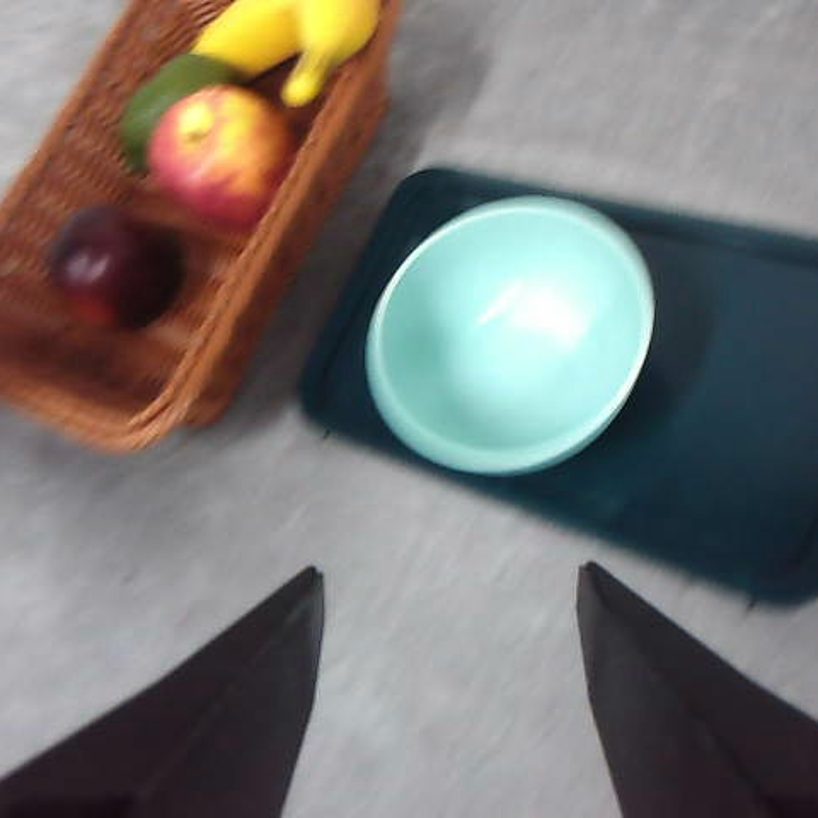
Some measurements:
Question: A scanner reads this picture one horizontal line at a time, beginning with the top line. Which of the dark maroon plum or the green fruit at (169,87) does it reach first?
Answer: the green fruit

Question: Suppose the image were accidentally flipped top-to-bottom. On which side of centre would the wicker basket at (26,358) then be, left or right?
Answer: left

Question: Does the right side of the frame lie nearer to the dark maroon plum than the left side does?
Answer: no

